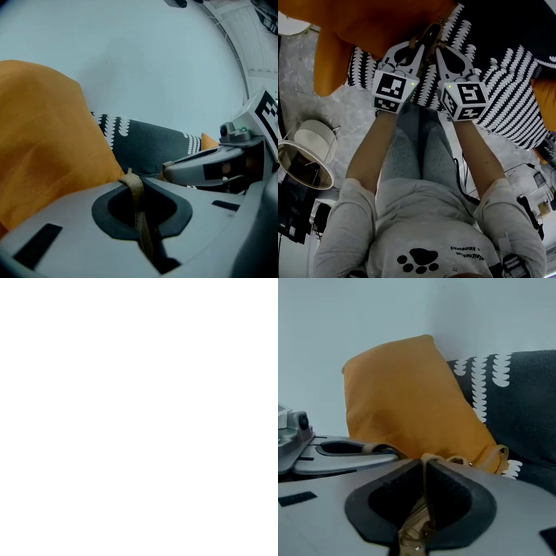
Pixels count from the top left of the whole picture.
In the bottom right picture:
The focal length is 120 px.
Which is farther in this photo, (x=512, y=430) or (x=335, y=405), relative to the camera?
(x=335, y=405)

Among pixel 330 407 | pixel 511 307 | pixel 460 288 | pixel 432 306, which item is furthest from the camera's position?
pixel 330 407

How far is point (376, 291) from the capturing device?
19.89 inches

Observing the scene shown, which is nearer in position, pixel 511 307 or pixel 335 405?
pixel 511 307

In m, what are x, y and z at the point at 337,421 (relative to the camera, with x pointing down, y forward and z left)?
(0.062, 1.177, 0.839)

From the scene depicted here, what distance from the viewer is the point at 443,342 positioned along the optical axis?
1.414 ft

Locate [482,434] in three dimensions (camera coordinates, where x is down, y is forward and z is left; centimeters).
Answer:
(5.1, 30.1, -17.4)

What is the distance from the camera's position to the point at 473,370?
342mm

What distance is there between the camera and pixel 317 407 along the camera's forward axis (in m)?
1.007

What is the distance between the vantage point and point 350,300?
2.412 feet

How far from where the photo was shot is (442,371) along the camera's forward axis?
0.332 metres

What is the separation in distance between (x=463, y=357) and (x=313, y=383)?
1.289 meters

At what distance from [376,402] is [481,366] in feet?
1.059

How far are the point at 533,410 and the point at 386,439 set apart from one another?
1.229ft

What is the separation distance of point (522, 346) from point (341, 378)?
4.576ft

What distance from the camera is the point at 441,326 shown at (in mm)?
395

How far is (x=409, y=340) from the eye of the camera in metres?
0.355
